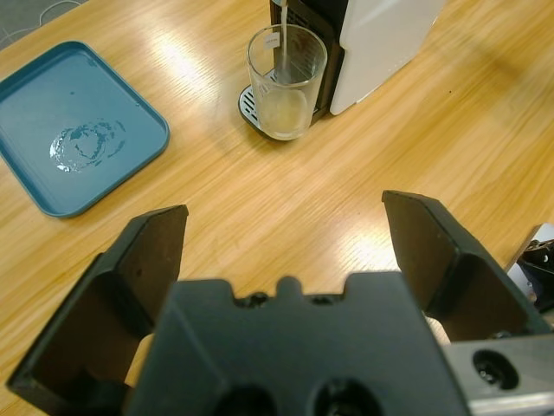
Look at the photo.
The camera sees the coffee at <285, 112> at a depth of 26.6 centimetres.
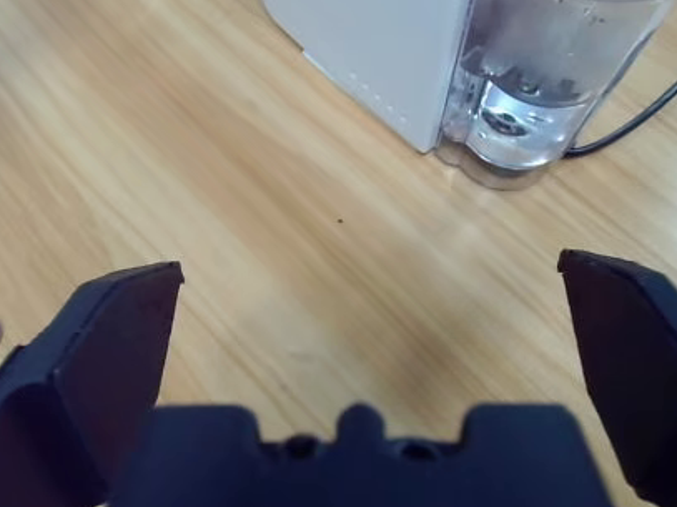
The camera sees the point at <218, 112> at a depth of 35.8 centimetres.
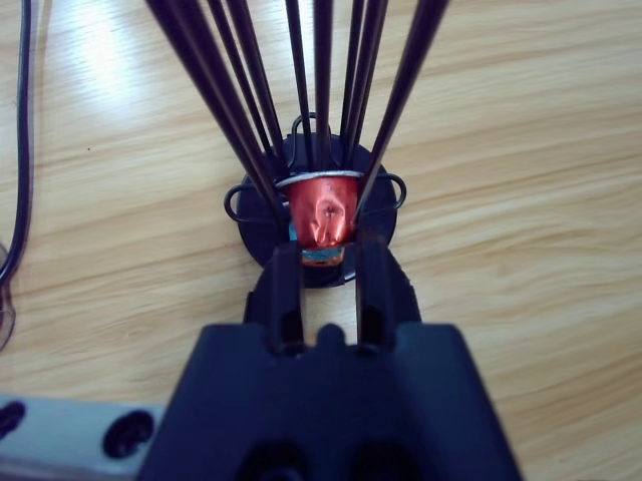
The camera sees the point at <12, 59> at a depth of 22.4 centimetres.
